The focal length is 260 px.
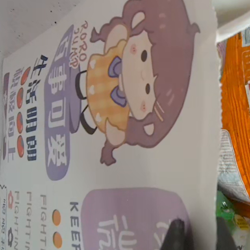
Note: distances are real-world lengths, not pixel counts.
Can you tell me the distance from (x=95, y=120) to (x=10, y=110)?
5.82 inches

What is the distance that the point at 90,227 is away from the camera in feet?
0.489

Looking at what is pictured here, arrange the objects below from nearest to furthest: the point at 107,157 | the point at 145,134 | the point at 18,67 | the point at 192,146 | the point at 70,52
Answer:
the point at 192,146 → the point at 145,134 → the point at 107,157 → the point at 70,52 → the point at 18,67

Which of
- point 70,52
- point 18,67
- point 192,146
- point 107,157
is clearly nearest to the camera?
point 192,146

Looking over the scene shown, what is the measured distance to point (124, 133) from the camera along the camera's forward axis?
124mm

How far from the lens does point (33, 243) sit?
214 millimetres

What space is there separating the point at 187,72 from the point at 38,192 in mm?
149

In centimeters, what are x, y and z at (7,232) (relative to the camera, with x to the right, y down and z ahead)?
(-8.8, 7.9, 26.4)

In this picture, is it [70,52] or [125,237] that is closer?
[125,237]

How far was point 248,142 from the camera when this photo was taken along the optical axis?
0.175 metres

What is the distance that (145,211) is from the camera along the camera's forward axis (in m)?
0.113

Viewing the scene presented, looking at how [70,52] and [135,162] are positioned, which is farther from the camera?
[70,52]

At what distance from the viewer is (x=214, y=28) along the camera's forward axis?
82 millimetres

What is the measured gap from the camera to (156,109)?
0.105m

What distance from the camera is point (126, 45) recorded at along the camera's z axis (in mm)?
123

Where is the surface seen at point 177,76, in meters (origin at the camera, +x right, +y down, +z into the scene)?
(0.019, -0.017, 0.095)

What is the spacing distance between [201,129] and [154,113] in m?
0.025

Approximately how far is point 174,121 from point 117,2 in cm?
6.8

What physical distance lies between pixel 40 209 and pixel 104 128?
95 mm

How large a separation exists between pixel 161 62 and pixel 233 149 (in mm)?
111

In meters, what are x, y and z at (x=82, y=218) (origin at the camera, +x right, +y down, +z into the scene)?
(-0.019, 0.043, 0.156)

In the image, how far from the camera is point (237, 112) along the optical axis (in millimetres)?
176

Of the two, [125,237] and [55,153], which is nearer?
[125,237]
